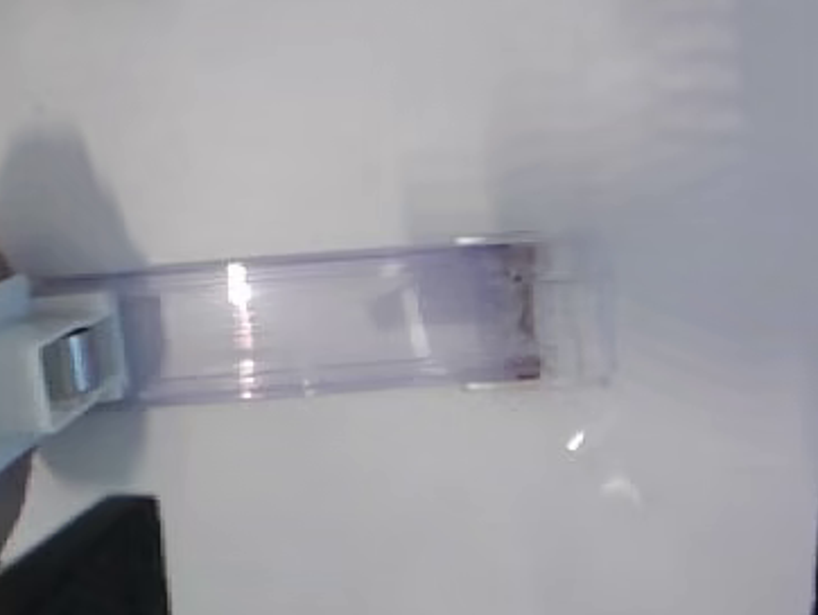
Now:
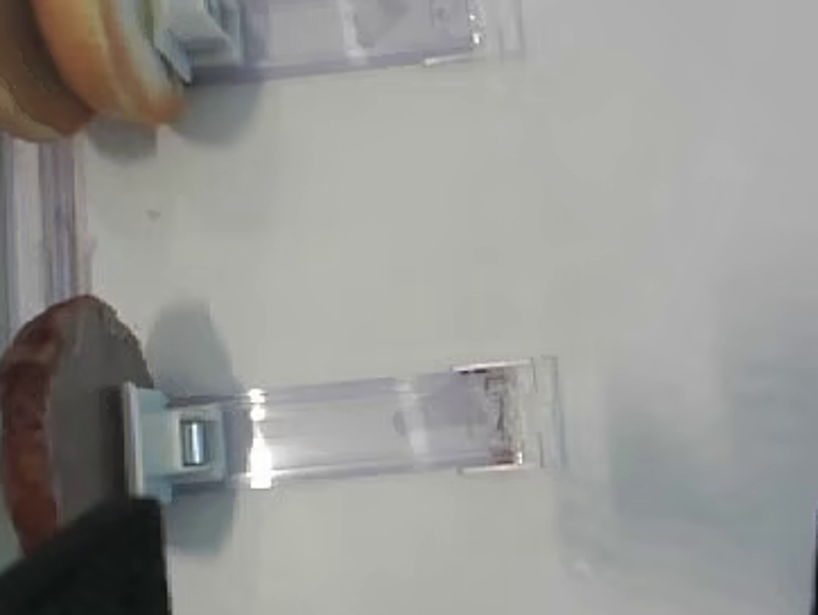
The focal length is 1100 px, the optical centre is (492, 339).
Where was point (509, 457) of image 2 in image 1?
[534, 369]
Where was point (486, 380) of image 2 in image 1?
[506, 260]
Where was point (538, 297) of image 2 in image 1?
[585, 138]
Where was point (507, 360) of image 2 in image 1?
[533, 233]
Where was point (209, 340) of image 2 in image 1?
[90, 190]
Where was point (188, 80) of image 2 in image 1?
out of view
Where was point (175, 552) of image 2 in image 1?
[69, 484]
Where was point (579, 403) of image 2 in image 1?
[637, 296]
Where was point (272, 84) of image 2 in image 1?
out of view
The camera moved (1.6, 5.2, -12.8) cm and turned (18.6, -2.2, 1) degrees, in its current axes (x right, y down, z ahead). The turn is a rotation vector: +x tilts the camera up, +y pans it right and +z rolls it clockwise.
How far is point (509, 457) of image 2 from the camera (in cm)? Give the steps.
In image 1: (534, 369)
Lens distortion: small
With the camera's turn undone = (534, 369) rotated by (-18.6, 2.2, -1) degrees = (585, 742)
Disparity in y = 742 - 457 = 285 px
Pixels from centre = 742 - 339 = 403 px
Depth = (focal length * move down - pixels from centre * move ahead) / disparity = (1100 * 5.2 - 403 * (-12.8)) / 285 = (5720 - (-5158.4)) / 285 = 10878.4 / 285 = 38.2 cm
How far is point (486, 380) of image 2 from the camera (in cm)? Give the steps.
In image 1: (506, 260)
Lens distortion: small
With the camera's turn undone = (506, 260) rotated by (-18.6, 2.2, -1) degrees = (552, 623)
Disparity in y = 623 - 380 = 243 px
Pixels from centre = 623 - 339 = 284 px
Depth = (focal length * move down - pixels from centre * move ahead) / disparity = (1100 * 5.2 - 284 * (-12.8)) / 243 = (5720 - (-3635.2)) / 243 = 9355.2 / 243 = 38.5 cm
